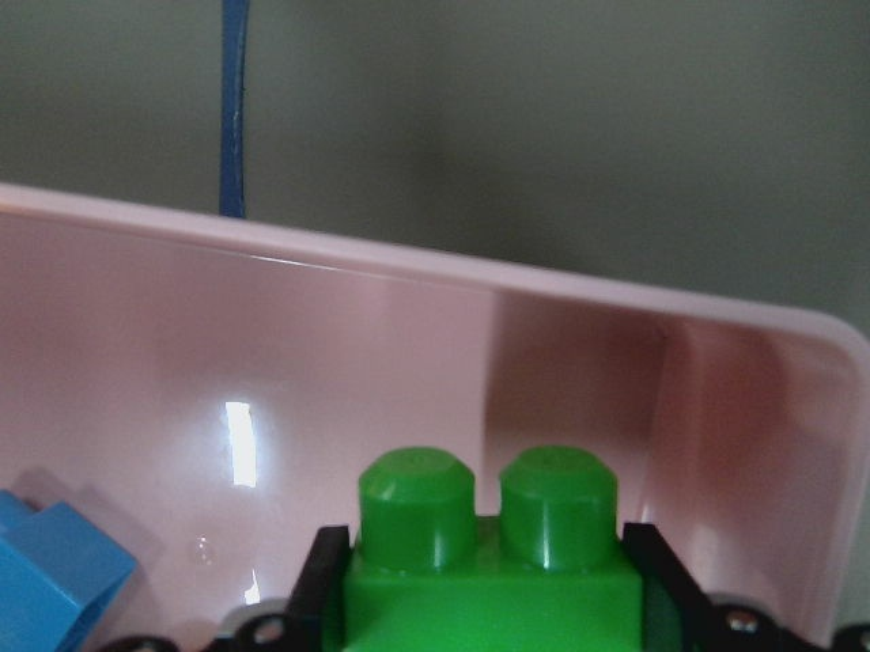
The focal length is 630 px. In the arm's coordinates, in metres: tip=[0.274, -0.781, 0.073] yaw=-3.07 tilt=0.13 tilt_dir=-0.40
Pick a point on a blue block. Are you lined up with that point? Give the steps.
Blue block: pixel (64, 569)
Where the gripper would land: (485, 557)
Offset right in the image ≈ -0.145 m
Offset up in the image ≈ -0.025 m
Image right, in the arm's axes = (cos(yaw), sin(yaw)) = (cos(-3.07), sin(-3.07)) = (-0.997, -0.072)
Image up, in the arm's axes = (-sin(yaw), cos(yaw)) = (0.072, -0.997)
Move = offset right × image right + offset up × image up = -0.145 × (-0.997, -0.072) + (-0.025) × (0.072, -0.997) = (0.143, 0.035) m
New position = tip + move = (0.274, -0.781) + (0.143, 0.035) = (0.417, -0.746) m
Length of the move = √(0.143² + 0.035²) = 0.147 m
Lined up (within 0.02 m)? 0.147 ≥ 0.02, so no
